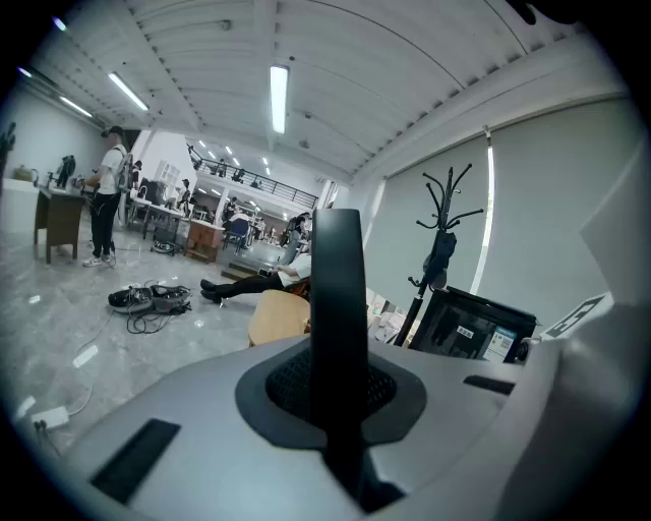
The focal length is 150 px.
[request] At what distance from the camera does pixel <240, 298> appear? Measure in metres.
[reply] 2.04 m, roughly.
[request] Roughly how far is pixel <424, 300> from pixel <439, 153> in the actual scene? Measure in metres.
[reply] It comes to 1.72 m.
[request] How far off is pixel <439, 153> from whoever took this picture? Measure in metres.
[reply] I'd say 1.40 m.
